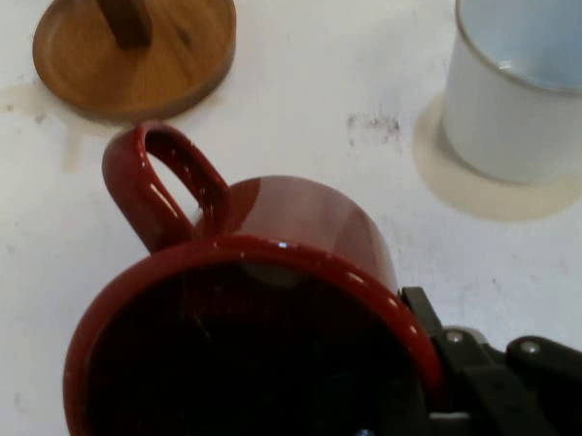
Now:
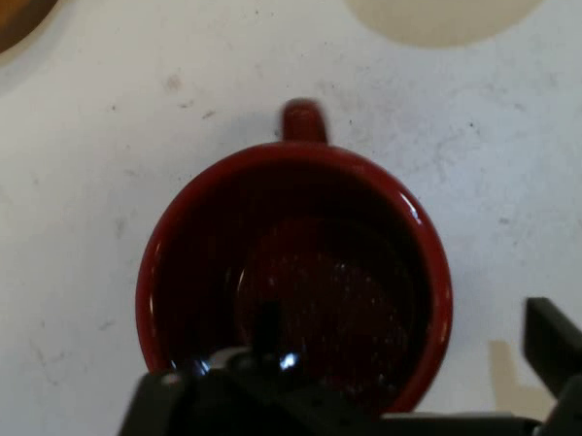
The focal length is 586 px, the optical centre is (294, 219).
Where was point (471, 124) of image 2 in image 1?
[494, 280]
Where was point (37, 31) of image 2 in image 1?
[177, 119]
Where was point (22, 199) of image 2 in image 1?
[122, 235]
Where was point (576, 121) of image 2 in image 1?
[575, 301]
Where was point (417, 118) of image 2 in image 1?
[452, 263]
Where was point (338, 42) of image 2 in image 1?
[404, 191]
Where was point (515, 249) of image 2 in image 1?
hidden
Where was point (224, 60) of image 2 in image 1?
[314, 180]
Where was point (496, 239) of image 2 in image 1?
hidden
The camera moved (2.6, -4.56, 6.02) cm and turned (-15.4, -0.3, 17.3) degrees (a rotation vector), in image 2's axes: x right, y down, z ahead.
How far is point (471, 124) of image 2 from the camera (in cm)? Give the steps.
Same point in image 1: (494, 280)
Lens distortion: small
With the camera's turn undone = (494, 280) rotated by (15.4, 0.3, -17.3) degrees = (487, 59)
Disparity in y = 59 - 124 = -65 px
Pixels from centre = 59 - 219 = -160 px
Depth = (focal length · move down - pixels from centre · move ahead) / disparity = (586 · (-4.56) - (-160) · 6.02) / (-65) = (-2672.16 - (-963.2)) / (-65) = -1708.96 / (-65) = 26.3 cm
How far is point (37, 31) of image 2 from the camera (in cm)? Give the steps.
Same point in image 1: (177, 119)
Lens distortion: small
With the camera's turn undone = (177, 119) rotated by (15.4, 0.3, -17.3) degrees = (120, -9)
Disparity in x = 120 - 37 = 83 px
Pixels from centre = 120 - 294 = -174 px
Depth = (focal length · move right - pixels from centre · move ahead) / disparity = (586 · 2.6 - (-174) · 6.02) / 83 = (1523.6 - (-1047.48)) / 83 = 2571.08 / 83 = 31.0 cm
